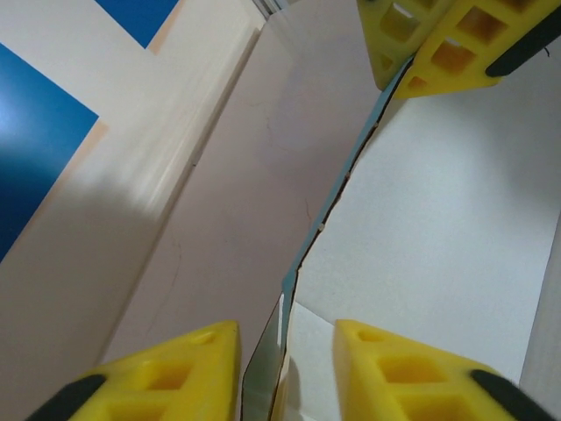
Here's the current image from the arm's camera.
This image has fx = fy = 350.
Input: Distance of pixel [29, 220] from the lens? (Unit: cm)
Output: 37.1cm
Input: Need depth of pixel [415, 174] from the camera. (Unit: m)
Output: 0.265m
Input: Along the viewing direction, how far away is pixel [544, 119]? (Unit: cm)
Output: 22.6cm
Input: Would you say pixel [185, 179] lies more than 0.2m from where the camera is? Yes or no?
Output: yes
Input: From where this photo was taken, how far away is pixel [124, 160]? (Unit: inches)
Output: 17.9in
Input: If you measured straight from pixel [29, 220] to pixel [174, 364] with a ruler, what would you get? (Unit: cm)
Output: 39.2cm
